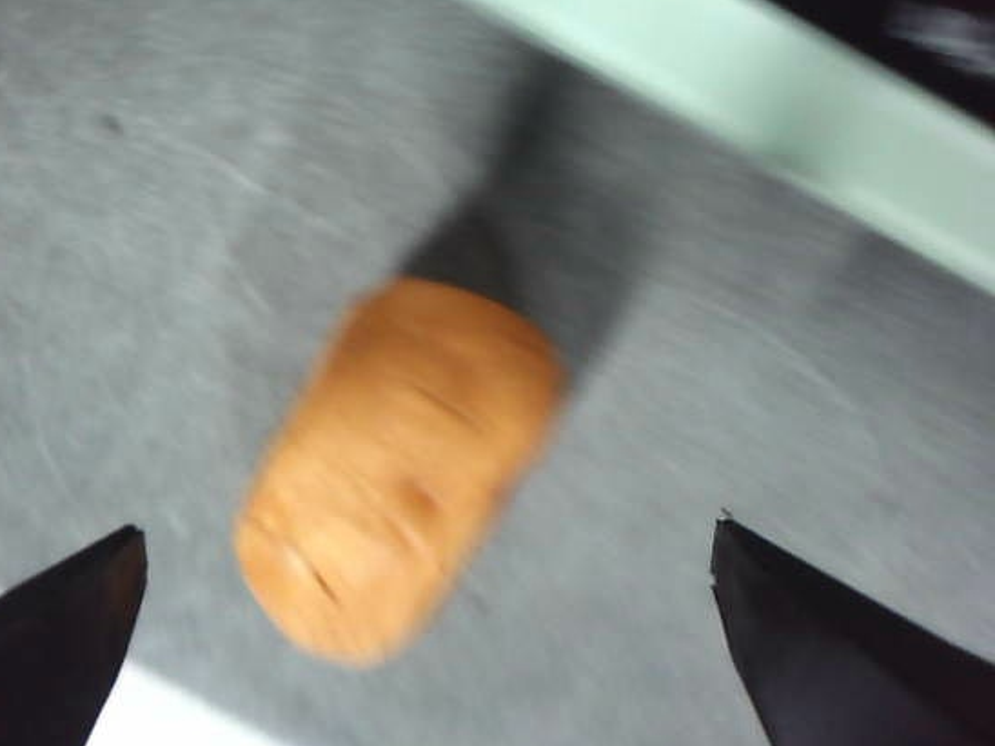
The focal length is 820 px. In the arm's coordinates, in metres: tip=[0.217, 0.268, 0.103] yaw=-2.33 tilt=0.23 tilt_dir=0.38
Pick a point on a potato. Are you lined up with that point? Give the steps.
Potato: at (398, 463)
Where the gripper would land: (467, 471)
Error right in the image ≈ -0.013 m
Error up in the image ≈ 0.000 m
Image right, in the arm's axes = (cos(yaw), sin(yaw)) = (cos(-2.33), sin(-2.33)) = (-0.688, -0.725)
Image up, in the arm's axes = (-sin(yaw), cos(yaw)) = (0.725, -0.688)
Move = error right × image right + error up × image up = -0.013 × (-0.688, -0.725) + 0.000 × (0.725, -0.688) = (0.009, 0.009) m
New position = tip + move = (0.217, 0.268) + (0.009, 0.009) = (0.226, 0.277) m
Length of the move = √(0.009² + 0.009²) = 0.013 m
Lined up (within 0.02 m)? 0.013 < 0.02, so yes
